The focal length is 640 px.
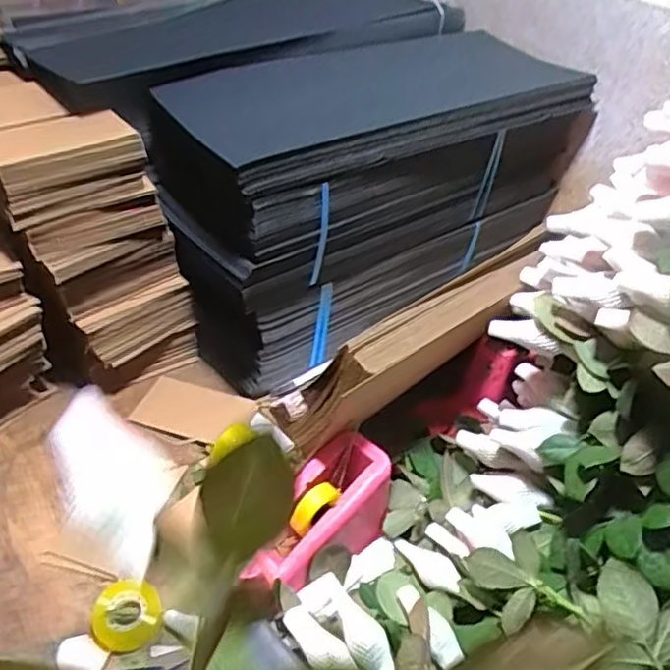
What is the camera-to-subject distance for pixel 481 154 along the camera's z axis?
774 millimetres

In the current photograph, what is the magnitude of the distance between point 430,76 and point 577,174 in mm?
259

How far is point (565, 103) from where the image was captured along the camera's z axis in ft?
2.62

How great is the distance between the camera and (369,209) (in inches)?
28.16

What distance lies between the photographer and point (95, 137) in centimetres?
59.4

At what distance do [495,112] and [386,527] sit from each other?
1.565ft

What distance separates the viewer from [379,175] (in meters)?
0.69

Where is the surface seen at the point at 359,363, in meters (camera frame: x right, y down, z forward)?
(0.022, 0.026, 0.576)

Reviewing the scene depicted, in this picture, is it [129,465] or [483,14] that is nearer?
[129,465]

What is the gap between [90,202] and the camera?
62.8 cm

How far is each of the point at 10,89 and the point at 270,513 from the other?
0.61 meters

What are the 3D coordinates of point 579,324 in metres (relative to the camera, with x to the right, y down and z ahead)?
(0.216, -0.009, 0.565)

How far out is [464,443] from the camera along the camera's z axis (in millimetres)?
681

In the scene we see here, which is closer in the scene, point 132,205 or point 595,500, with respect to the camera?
point 595,500

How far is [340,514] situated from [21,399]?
394 millimetres

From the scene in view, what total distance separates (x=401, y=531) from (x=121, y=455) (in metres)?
0.41

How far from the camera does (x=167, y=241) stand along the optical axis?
722mm

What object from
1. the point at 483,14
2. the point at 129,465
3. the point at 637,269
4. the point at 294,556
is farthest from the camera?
the point at 483,14

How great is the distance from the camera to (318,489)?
1.923 ft

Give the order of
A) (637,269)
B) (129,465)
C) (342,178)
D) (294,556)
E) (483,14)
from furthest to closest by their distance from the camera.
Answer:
(483,14)
(342,178)
(294,556)
(637,269)
(129,465)

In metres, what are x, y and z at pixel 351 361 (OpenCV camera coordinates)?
(0.015, 0.024, 0.583)

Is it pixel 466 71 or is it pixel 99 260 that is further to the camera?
pixel 466 71

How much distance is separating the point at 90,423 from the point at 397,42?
75.4 cm
